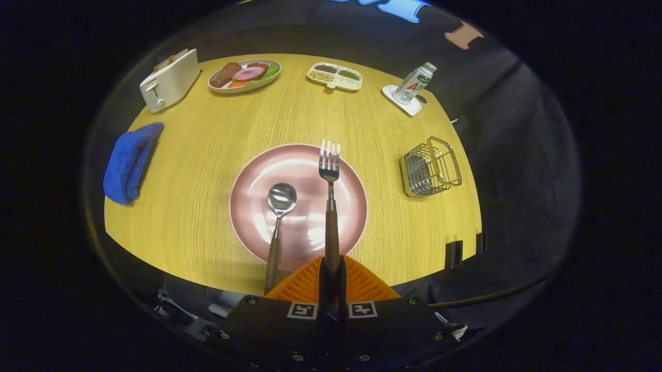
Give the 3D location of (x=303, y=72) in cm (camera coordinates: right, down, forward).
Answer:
(-9.4, -41.6, 37.5)

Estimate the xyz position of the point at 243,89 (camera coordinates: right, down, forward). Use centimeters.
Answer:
(-21.0, -27.4, 27.5)

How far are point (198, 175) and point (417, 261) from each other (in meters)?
0.44

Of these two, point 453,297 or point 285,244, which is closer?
point 285,244

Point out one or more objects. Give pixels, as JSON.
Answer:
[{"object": "wooden-handled steel fork", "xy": [329, 165]}]

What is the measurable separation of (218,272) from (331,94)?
1.613ft

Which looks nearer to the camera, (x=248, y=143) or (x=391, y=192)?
(x=248, y=143)

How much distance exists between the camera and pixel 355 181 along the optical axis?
268mm

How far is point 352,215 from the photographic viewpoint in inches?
10.28

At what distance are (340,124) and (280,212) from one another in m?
0.25

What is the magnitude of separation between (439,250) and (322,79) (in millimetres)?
574

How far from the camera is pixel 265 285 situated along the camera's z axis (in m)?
0.17

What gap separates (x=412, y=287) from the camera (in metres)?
1.04

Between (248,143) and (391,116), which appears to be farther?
(391,116)

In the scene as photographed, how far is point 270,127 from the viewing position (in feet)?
0.94

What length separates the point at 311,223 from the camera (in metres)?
0.25

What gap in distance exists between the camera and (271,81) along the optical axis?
326mm

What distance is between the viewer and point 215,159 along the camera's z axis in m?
0.24
